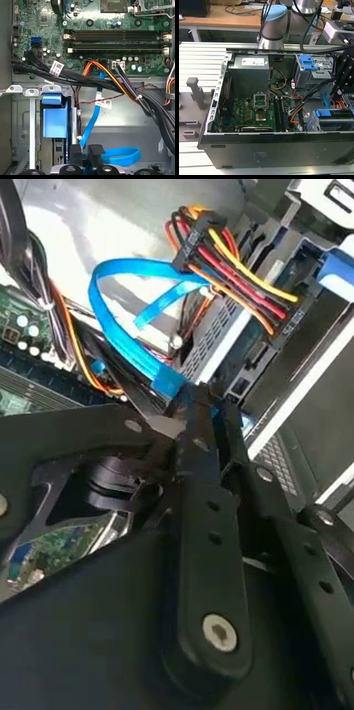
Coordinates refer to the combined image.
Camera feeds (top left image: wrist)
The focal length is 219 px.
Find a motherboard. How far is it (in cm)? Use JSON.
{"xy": [116, 3], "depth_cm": 34.1}
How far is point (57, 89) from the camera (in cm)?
19.7
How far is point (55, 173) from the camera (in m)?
0.115
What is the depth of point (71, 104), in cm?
21.1
